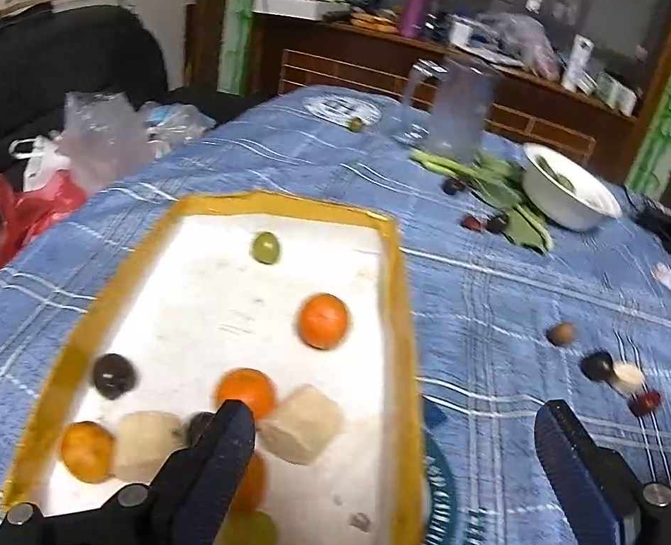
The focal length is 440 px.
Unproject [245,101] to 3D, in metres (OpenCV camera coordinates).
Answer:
(-0.293, -0.534, 1.275)

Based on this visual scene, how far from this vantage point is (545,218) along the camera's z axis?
1.638ft

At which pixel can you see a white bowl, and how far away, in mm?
(571,196), 442 mm

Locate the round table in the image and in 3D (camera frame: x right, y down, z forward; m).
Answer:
[539,306], at (0.182, 0.030, 0.358)

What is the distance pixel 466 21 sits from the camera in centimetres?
111.6

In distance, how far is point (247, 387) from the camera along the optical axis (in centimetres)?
22.4

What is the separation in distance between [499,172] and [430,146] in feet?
0.33

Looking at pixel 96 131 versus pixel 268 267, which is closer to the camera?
pixel 268 267

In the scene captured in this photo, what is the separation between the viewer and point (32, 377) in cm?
21.9

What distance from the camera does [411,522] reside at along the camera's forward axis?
0.16m

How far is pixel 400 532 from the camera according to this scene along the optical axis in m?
0.16

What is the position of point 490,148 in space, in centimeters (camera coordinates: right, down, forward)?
(24.4, -20.1, 64.6)

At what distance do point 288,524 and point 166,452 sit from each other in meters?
0.07

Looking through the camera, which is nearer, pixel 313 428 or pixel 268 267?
pixel 313 428

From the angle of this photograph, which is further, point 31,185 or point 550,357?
point 31,185

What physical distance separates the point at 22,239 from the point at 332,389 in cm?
63.5

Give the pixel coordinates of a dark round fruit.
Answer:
(114, 374)

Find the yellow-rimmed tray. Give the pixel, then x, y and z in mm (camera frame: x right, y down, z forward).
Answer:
(397, 306), at (40, 22, 280)

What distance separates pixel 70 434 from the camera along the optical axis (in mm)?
179

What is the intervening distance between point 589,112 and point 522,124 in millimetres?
204

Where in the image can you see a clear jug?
[458, 112]

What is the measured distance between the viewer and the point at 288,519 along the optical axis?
0.629ft
